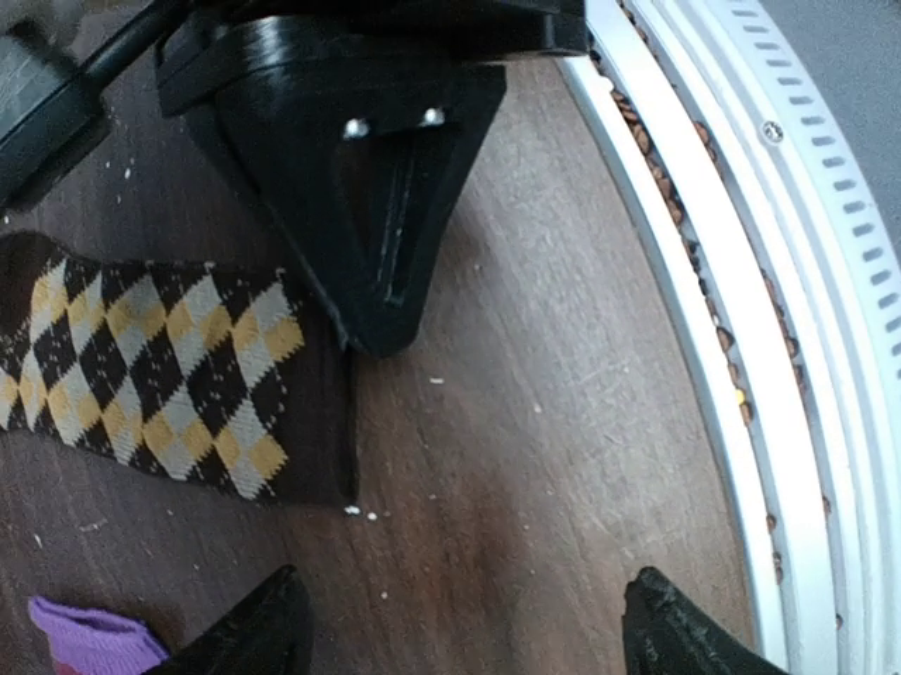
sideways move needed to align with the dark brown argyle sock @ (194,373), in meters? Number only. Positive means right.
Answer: -0.096
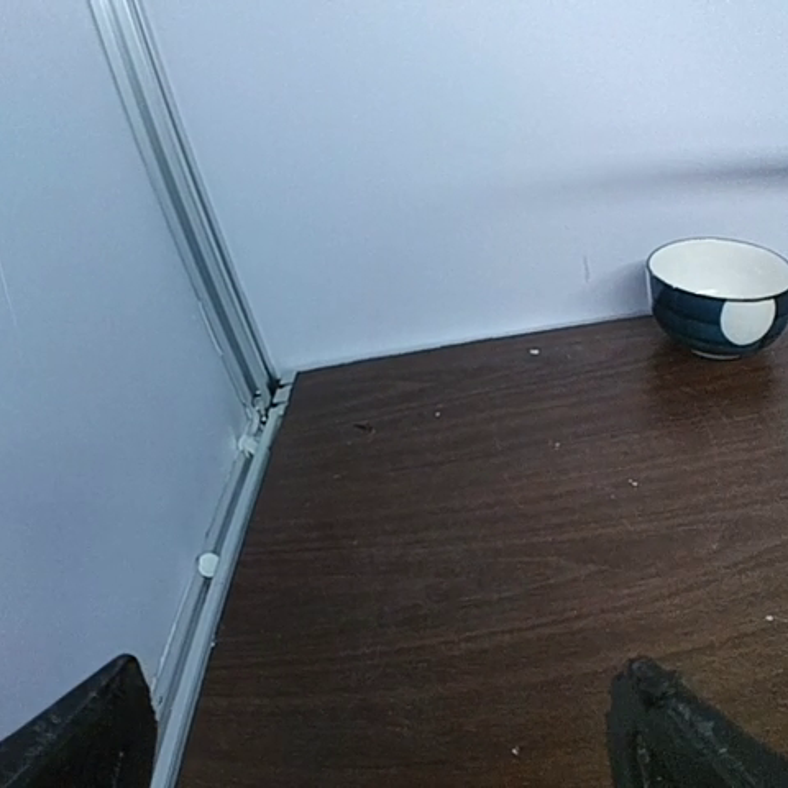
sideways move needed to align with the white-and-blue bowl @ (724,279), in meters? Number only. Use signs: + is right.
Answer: 0.267
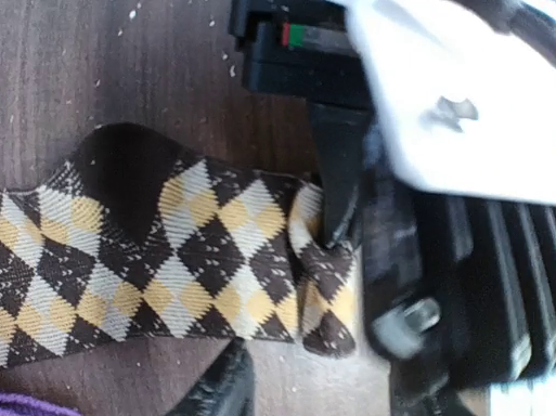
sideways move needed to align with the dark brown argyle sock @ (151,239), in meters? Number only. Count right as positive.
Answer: -0.069
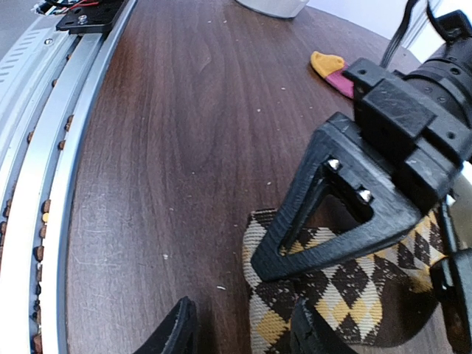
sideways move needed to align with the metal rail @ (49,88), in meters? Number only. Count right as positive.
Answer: -0.163
